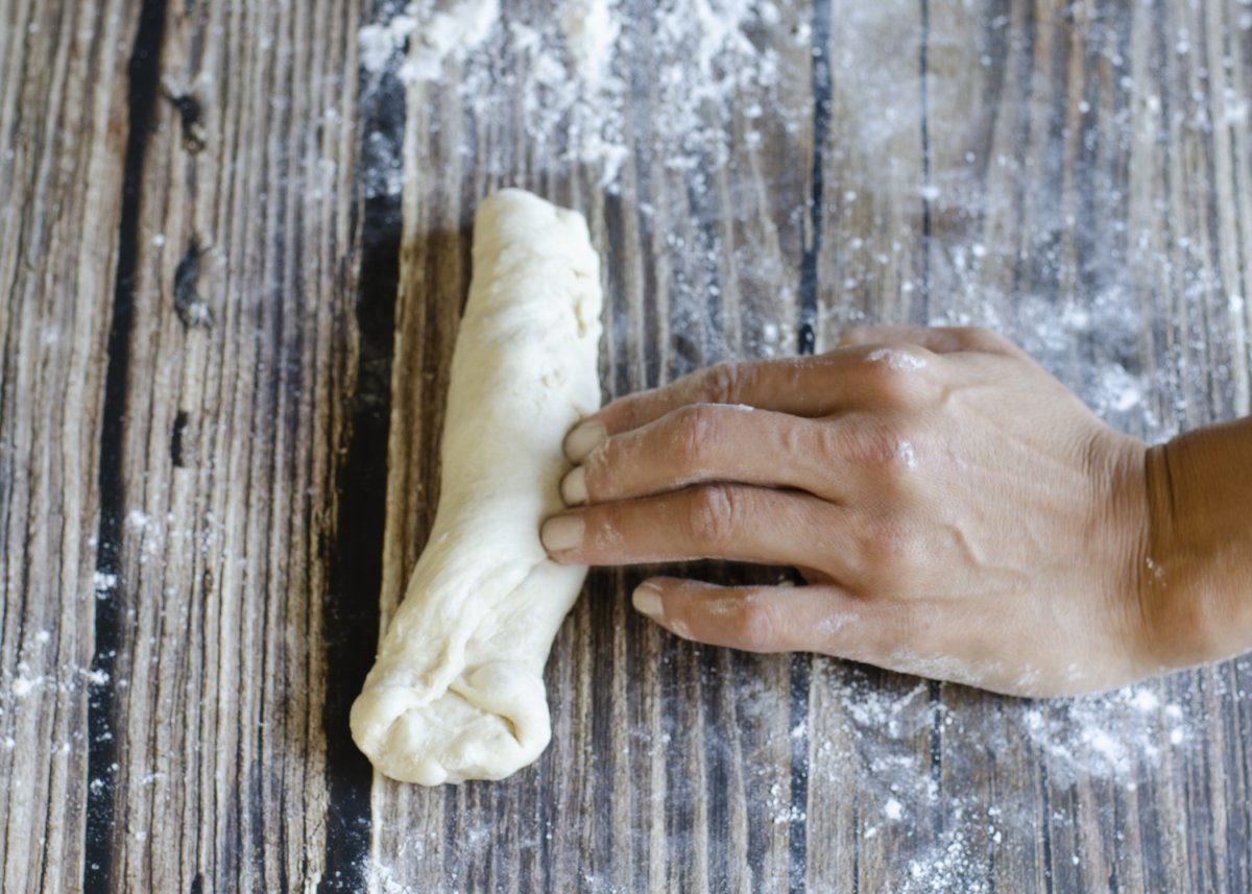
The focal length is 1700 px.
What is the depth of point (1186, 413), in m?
0.558
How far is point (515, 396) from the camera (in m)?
0.502
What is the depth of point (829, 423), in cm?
47.8
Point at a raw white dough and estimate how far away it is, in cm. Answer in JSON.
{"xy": [492, 510], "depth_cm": 49.0}
